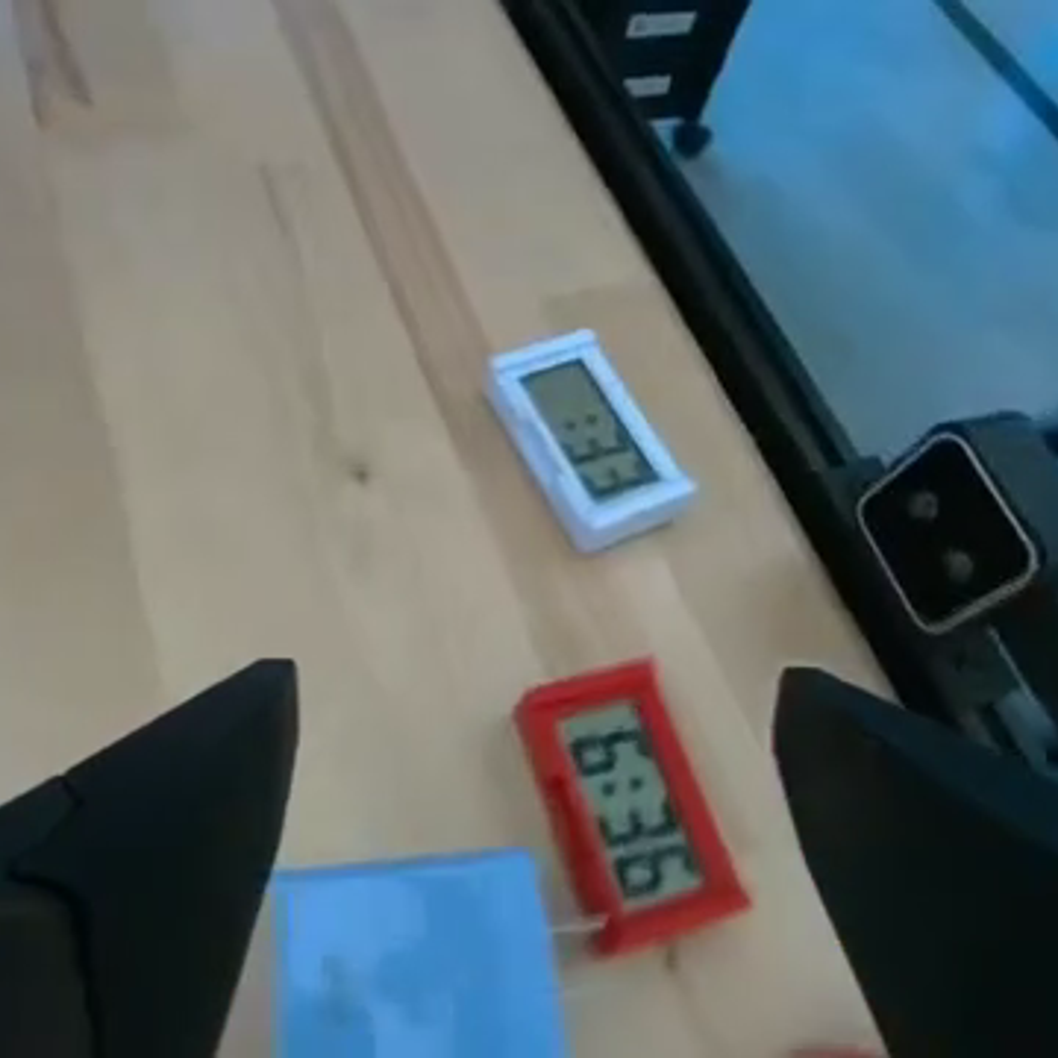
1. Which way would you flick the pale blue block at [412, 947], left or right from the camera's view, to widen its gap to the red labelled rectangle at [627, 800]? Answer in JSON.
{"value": "left"}
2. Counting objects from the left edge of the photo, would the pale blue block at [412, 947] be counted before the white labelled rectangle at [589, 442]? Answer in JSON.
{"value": "yes"}
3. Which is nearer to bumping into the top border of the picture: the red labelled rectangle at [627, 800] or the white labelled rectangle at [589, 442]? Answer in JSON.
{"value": "the white labelled rectangle"}
